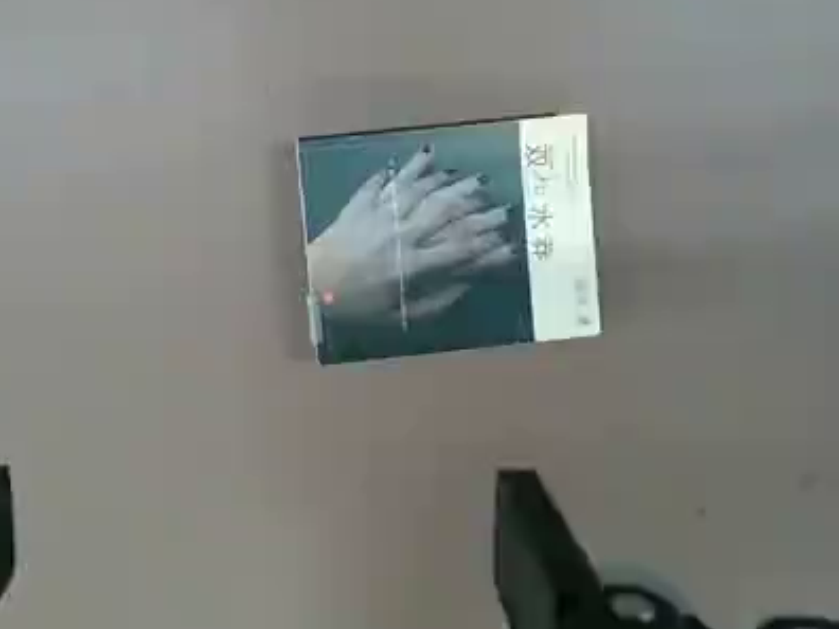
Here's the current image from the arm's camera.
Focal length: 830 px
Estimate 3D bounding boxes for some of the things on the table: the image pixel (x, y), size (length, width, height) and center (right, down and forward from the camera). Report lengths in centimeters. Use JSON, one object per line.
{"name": "teal book", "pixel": [460, 236], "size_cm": [20.9, 16.2, 3.1], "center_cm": [2.1, -5.6, 60.5]}

